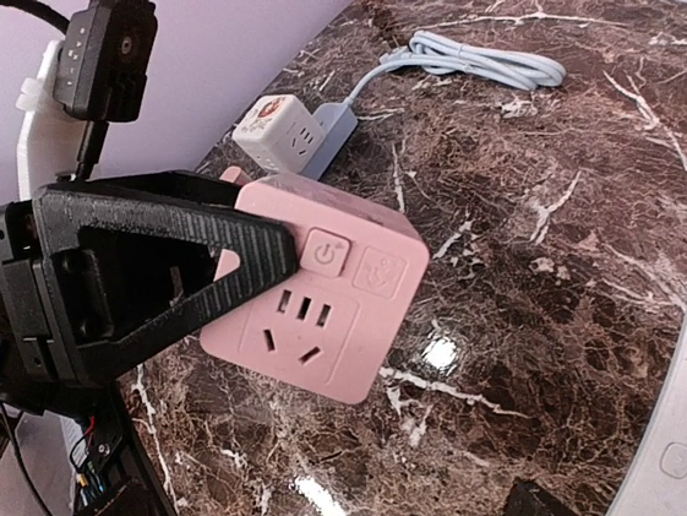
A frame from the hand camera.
Where, left or right, would the white power strip at pixel 666,514 be in a top-bottom flipped copy of the picture? Right
After mirroring the image top-to-bottom, which would appear higher, the white power strip at pixel 666,514 or the pink socket cube at pixel 319,333? The white power strip
If I poke the right side of the white power strip at pixel 666,514, as seen in the image, does it move closer to the pink socket cube at pixel 319,333? Yes
If your eyes travel down the frame, which of the white power strip at pixel 666,514 or the pink socket cube at pixel 319,333 is the final one they meet? The white power strip
